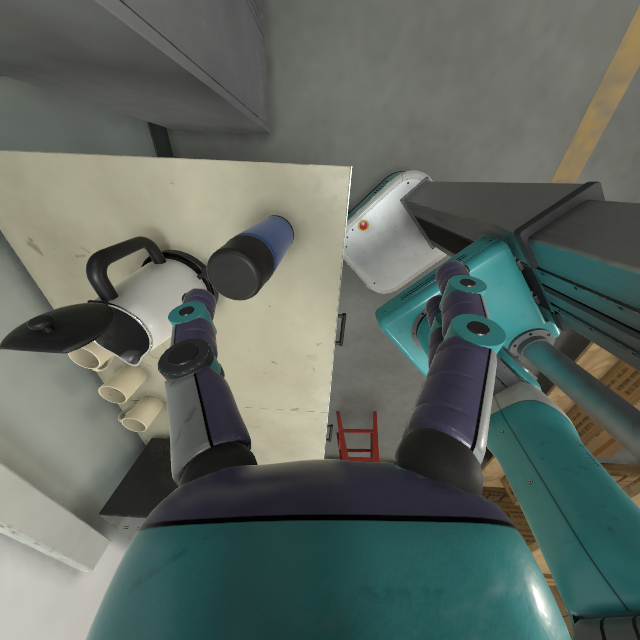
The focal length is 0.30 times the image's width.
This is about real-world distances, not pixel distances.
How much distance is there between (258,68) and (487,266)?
3.360ft

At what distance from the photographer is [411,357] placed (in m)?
0.552

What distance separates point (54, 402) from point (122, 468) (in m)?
0.439

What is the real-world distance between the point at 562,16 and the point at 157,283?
1635mm

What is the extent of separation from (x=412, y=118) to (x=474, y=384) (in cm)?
134.6

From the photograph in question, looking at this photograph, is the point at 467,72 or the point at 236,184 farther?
the point at 467,72

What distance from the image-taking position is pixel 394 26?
2.786ft

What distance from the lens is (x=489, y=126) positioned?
98.8 cm

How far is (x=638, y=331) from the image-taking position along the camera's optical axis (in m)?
0.281

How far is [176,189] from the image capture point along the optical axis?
0.461m

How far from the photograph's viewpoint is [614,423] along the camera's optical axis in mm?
341

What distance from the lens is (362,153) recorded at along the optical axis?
1057 millimetres

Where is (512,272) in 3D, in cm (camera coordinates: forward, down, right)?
(42.9, -9.1, 36.8)

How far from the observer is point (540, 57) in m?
0.875

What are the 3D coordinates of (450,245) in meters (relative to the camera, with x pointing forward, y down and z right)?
(0.761, -0.253, 0.443)

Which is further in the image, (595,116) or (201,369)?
(595,116)

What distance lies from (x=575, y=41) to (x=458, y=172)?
0.512 metres

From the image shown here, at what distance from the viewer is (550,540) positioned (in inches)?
6.91

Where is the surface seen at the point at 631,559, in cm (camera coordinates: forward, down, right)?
(14.3, 15.3, 19.9)

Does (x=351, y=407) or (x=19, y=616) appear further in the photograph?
(x=351, y=407)

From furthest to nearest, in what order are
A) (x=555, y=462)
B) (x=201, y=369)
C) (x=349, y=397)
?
(x=349, y=397)
(x=555, y=462)
(x=201, y=369)

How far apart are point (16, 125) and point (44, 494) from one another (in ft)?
3.171

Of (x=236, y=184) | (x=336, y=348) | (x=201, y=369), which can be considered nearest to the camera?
(x=201, y=369)
